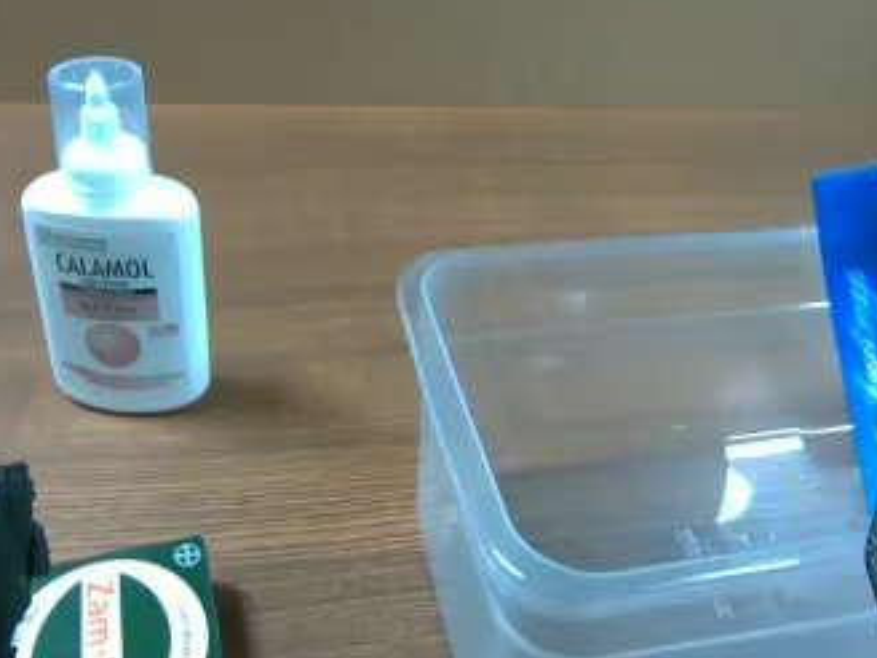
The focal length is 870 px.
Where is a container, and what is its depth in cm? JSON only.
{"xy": [645, 512], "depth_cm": 32.2}
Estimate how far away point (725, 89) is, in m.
0.680
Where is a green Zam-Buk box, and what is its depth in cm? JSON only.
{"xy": [121, 619], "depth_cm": 23.7}
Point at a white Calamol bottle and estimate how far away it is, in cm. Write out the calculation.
Position in the image: (110, 215)
Edges: (31, 249), (197, 223)
Apparent size = sqrt((197 - 31)**2 + (249 - 223)**2) = 168 px
Actual size ~ 6.0 cm
Distance from the camera = focal length * actual size / apparent size = 870 * 6.0 / 168 = 31.1 cm
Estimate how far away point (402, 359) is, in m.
0.387
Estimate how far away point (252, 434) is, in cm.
34.0
